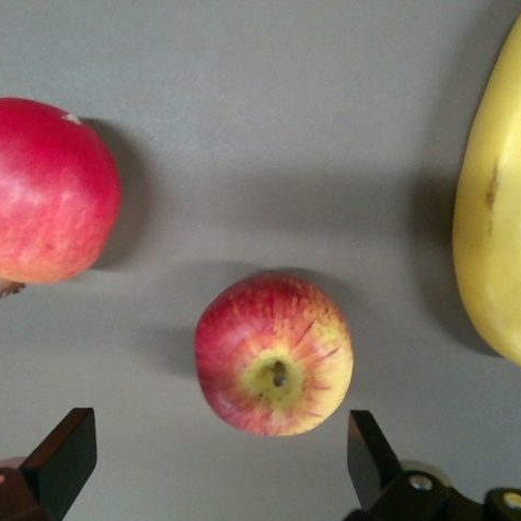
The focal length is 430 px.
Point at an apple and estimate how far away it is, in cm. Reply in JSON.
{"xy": [273, 337], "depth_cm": 17.6}
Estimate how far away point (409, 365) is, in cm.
24.2
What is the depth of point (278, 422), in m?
0.185
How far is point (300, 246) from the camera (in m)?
0.230
